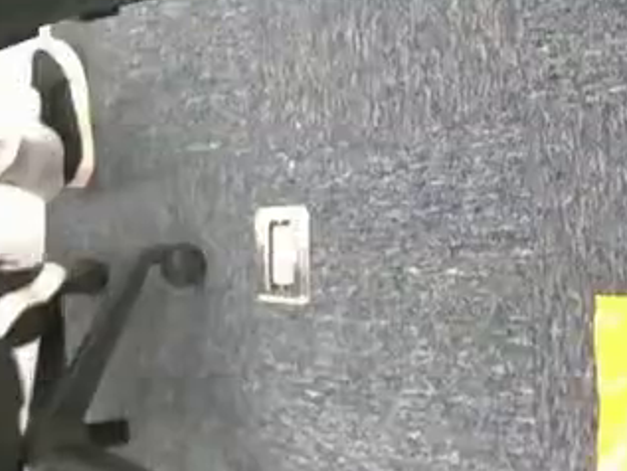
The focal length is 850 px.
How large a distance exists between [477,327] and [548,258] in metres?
0.117

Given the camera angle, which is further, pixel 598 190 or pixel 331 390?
pixel 331 390

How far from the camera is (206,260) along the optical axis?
1.262m

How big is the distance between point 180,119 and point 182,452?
0.500 meters

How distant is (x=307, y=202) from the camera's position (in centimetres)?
105.0

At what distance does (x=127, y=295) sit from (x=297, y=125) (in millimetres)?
404

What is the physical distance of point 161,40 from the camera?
1.352 metres

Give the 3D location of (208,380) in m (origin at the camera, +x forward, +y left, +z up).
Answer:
(1.278, 0.143, -0.208)

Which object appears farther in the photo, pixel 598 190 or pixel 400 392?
pixel 400 392

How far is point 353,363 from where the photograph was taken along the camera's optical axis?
0.995 metres

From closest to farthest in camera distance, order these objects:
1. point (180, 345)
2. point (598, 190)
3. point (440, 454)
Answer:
point (598, 190)
point (440, 454)
point (180, 345)

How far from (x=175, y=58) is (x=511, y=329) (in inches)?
29.68

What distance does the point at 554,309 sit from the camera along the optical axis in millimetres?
736

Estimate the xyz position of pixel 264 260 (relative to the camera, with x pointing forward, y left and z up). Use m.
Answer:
(1.137, 0.058, -0.031)

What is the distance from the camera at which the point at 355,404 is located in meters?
0.994

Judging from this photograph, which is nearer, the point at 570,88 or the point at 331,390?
the point at 570,88

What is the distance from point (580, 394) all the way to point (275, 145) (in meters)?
0.541

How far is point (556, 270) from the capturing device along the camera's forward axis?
731 mm

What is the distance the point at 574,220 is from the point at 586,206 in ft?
0.060

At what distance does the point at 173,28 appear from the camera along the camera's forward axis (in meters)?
1.320

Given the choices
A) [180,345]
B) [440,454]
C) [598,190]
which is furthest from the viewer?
[180,345]

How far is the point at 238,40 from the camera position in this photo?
3.840ft

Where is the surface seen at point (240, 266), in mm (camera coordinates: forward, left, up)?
(1188, 92, -40)
